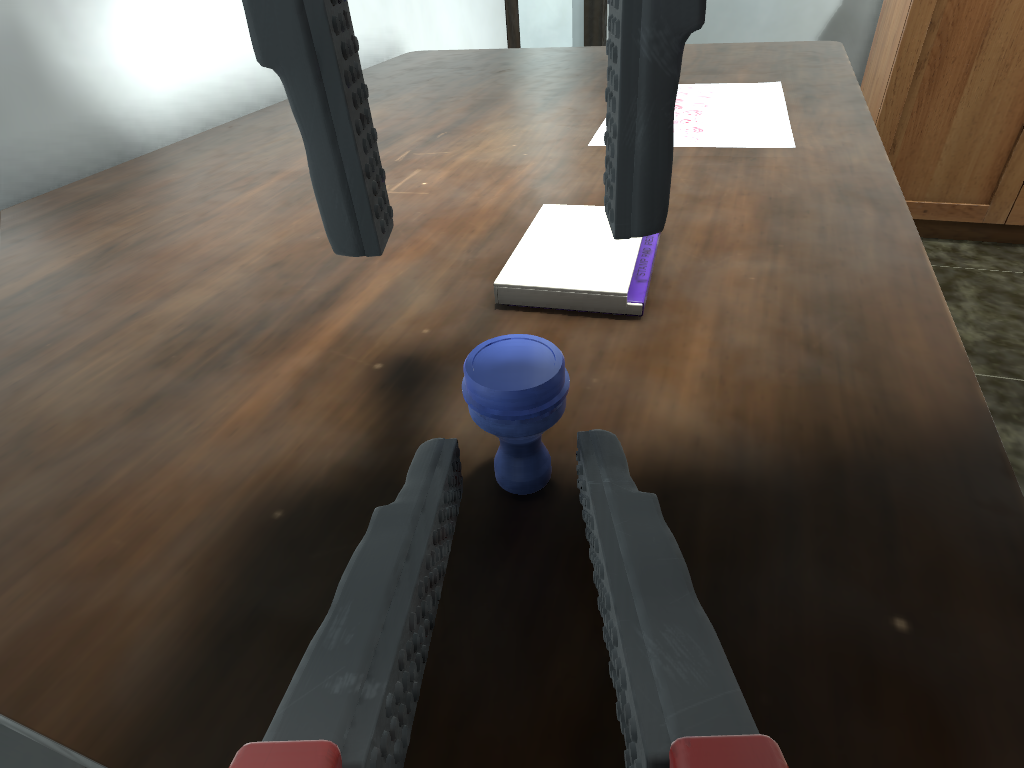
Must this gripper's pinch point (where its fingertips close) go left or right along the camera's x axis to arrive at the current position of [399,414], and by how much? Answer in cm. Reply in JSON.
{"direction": "left", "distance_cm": 4.3}

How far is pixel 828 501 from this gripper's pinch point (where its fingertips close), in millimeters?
90

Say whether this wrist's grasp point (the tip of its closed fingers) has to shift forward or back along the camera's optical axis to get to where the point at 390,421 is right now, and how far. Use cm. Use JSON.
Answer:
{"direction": "forward", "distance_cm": 4.3}

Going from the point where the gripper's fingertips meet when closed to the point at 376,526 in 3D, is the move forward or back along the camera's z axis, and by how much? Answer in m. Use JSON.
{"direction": "back", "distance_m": 0.046}

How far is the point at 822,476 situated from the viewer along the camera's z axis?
0.576 ft

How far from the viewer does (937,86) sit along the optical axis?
5.399ft

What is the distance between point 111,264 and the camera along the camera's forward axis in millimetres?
339

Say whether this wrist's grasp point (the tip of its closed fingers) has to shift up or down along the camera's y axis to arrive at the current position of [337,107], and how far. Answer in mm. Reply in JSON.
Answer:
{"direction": "up", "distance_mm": 73}

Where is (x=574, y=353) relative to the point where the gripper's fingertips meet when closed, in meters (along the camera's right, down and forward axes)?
(0.023, -0.034, 0.068)

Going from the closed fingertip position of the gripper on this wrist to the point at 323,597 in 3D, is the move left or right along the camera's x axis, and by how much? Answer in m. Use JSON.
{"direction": "left", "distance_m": 0.052}

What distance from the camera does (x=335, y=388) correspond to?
0.749 feet

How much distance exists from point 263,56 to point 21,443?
0.195 meters

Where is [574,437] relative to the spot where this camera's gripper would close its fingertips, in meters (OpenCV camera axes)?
(0.019, -0.004, 0.030)

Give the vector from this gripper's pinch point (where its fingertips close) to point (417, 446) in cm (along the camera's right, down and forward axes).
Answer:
(-3.4, -0.1, 3.2)

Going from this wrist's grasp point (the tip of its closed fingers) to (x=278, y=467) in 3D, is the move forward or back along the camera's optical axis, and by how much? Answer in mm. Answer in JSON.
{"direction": "forward", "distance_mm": 29}

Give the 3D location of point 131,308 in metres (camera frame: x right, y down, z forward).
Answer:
(-0.191, -0.038, 0.294)

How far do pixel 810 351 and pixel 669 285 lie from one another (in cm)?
7.2

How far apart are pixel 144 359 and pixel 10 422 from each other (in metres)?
0.051

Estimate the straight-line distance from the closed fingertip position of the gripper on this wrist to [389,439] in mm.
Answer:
57

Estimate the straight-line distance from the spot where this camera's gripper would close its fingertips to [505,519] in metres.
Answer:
0.019
